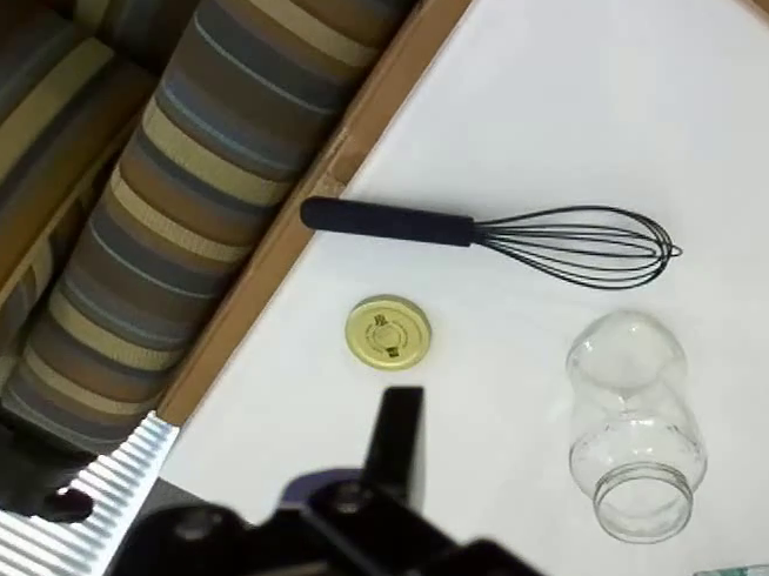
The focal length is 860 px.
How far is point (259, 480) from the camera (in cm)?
78.0
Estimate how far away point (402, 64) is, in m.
0.594
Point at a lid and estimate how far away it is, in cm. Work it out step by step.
Position in the image: (388, 333)
Edge pixels: (345, 332), (429, 332)
Size in the image = 429 - 345 = 84 px
Actual size ≈ 6.7 cm
Depth = focal length × actual size / size in the image = 860 × 6.7 / 84 = 68.6 cm
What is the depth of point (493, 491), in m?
0.775
